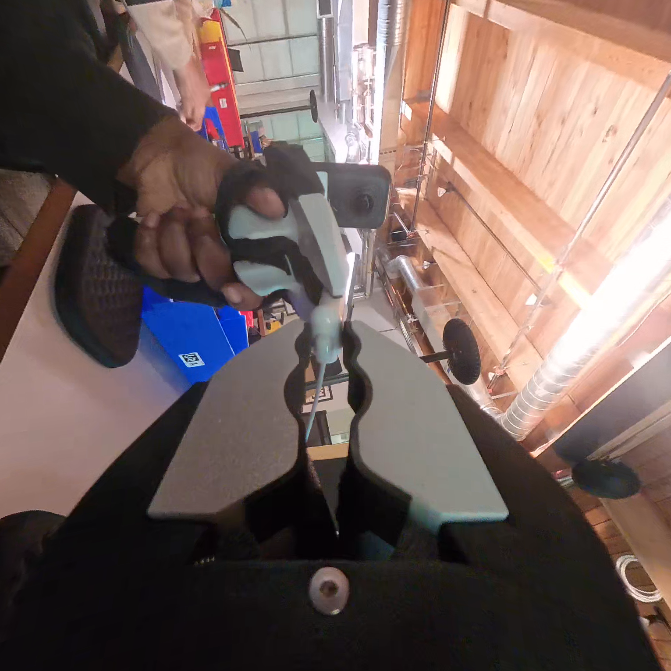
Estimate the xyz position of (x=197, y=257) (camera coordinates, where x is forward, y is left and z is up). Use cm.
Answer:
(21.3, 8.4, 4.6)

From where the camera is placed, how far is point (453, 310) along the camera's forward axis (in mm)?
4957

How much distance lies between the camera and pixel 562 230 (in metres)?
3.100

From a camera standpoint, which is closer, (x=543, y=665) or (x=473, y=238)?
(x=543, y=665)

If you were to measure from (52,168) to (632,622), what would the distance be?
12.29 inches

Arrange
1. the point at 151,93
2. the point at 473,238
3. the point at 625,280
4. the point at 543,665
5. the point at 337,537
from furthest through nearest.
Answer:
the point at 473,238
the point at 625,280
the point at 151,93
the point at 337,537
the point at 543,665

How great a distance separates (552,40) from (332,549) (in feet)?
11.454

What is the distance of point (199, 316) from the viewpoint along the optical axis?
1.619 feet

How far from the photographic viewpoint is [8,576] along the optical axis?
195 millimetres

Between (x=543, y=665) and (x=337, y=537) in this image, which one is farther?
(x=337, y=537)

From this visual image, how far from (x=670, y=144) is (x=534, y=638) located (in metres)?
3.246

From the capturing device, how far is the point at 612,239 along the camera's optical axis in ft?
9.049

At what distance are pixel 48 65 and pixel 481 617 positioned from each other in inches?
11.57

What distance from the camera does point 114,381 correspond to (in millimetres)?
391

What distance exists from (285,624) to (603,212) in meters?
3.584

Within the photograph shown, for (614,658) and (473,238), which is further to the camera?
(473,238)

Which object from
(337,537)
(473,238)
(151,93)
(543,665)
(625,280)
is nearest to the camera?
(543,665)

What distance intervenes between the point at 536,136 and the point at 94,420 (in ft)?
13.360

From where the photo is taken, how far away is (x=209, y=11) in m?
1.849

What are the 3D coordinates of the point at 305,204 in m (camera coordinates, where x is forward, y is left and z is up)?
(0.167, 0.014, 0.061)

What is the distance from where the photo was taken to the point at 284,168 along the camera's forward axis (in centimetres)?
18.6

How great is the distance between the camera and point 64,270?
33.2cm

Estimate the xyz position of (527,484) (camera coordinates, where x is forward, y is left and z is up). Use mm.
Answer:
(69, -38, -30)
